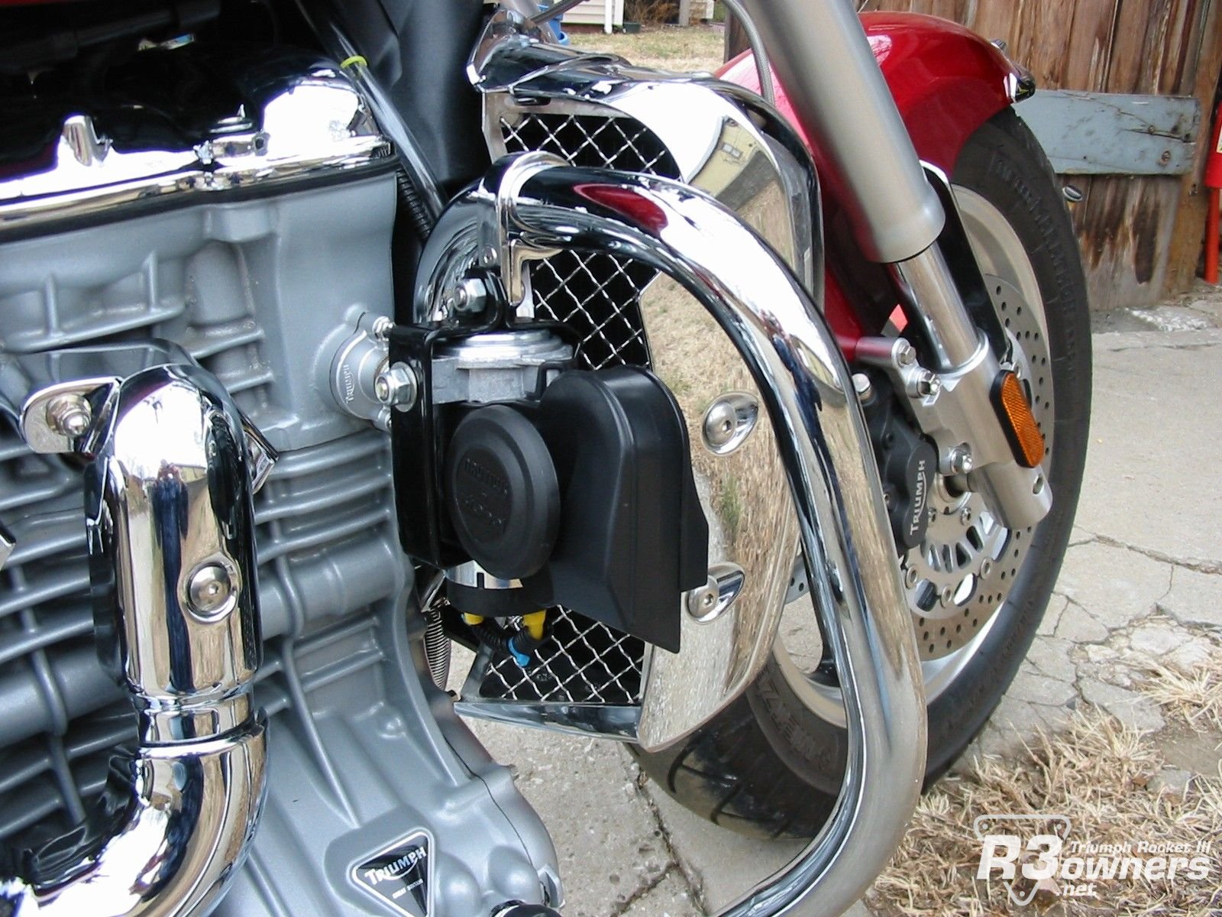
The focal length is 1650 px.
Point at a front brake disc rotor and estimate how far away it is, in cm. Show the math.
Pixel: (963, 519)
Endpoints: (938, 658), (1032, 309)
Size in the image = √((1032 - 938)² + (658 - 309)²) = 361 px
Physical size ≈ 27.7 cm
Depth = focal length × physical size / size in the image = 1650 × 27.7 / 361 = 126.6 cm
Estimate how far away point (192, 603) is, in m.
0.801
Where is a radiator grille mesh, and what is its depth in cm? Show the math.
Pixel: (602, 342)
Endpoints: (573, 700), (598, 118)
Size in the image = √((598 - 573)² + (700 - 118)²) = 583 px
Physical size ≈ 33.2 cm
Depth = focal length × physical size / size in the image = 1650 × 33.2 / 583 = 94.0 cm
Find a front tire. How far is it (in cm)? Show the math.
Pixel: (776, 711)
Endpoints: (776, 833), (1060, 187)
Size in the image = √((1060 - 776)² + (833 - 187)²) = 706 px
Physical size ≈ 53.3 cm
Depth = focal length × physical size / size in the image = 1650 × 53.3 / 706 = 124.6 cm
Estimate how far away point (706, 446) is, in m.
0.888
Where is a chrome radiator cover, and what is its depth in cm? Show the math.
Pixel: (637, 307)
Endpoints: (608, 733), (651, 72)
Size in the image = √((651 - 608)² + (733 - 72)²) = 662 px
Physical size ≈ 36.9 cm
Depth = focal length × physical size / size in the image = 1650 × 36.9 / 662 = 92.0 cm
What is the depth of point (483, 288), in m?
0.898
